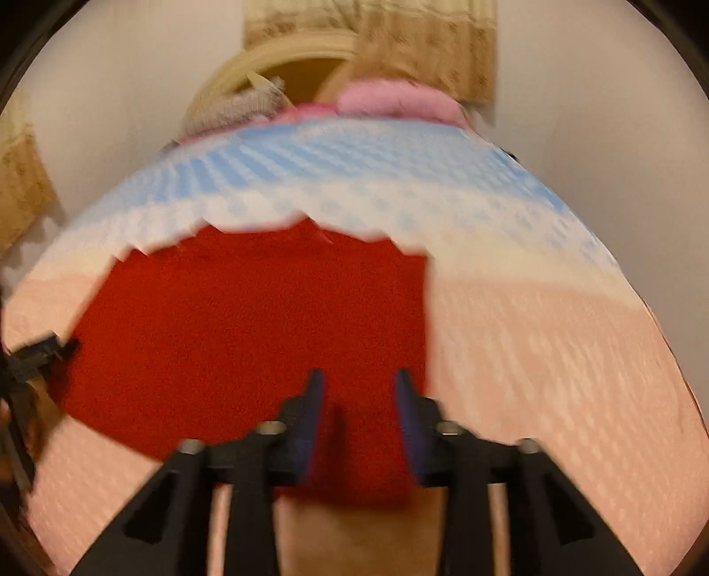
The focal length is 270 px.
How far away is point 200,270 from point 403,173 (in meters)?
0.373

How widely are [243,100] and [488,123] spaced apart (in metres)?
1.470

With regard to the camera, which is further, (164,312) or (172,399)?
(164,312)

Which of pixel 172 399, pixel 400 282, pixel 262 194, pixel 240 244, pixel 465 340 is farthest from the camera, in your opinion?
pixel 262 194

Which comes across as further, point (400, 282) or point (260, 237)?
point (260, 237)

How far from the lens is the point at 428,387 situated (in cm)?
17.8

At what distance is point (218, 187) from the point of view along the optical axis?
1.503 feet

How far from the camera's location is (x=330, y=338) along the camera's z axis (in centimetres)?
19.9

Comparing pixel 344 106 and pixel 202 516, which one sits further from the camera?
pixel 344 106

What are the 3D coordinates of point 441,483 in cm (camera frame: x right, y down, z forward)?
(2.5, 5.2, 6.6)

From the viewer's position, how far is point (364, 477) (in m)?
0.134

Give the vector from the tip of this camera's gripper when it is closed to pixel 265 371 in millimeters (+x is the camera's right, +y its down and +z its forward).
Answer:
(-63, 8, 48)

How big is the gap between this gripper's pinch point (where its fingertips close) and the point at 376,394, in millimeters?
46

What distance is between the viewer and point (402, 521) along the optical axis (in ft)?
0.379

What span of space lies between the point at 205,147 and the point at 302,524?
115.1cm

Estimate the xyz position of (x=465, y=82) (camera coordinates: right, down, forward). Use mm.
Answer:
(621, -1281, 1081)

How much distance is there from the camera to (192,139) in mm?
1078

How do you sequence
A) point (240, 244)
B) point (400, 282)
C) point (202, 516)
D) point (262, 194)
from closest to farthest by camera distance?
point (202, 516) → point (400, 282) → point (240, 244) → point (262, 194)

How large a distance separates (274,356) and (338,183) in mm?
335

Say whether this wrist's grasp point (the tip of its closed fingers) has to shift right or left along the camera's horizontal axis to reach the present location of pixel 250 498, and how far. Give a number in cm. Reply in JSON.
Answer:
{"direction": "left", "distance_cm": 2.6}

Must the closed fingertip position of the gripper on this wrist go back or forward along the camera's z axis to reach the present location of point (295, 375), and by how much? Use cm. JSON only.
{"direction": "forward", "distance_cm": 4.5}

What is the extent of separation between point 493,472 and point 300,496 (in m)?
0.117

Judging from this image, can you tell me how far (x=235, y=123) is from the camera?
1.122 m

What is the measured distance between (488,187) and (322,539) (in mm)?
536

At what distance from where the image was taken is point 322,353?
18.9cm

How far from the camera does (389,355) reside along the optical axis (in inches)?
7.45

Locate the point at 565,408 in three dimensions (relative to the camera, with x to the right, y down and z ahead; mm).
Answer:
(160, 78, 154)
